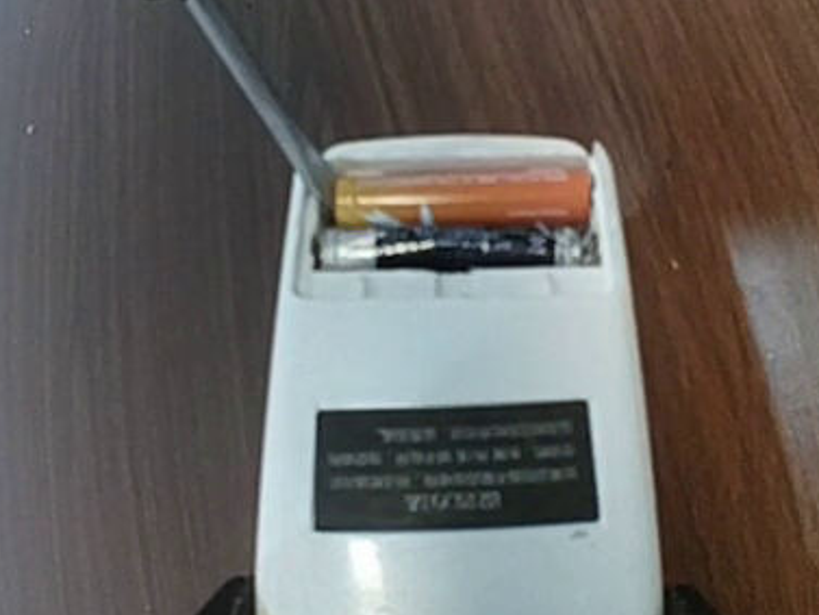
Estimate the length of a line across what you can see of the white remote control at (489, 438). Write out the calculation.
True span ≈ 5.2 cm
Edges: (266, 438), (648, 438)
Span in pixels = 648 - 266 = 382 px
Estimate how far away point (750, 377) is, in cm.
13.8
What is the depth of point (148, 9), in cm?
33.6
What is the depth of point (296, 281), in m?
0.108
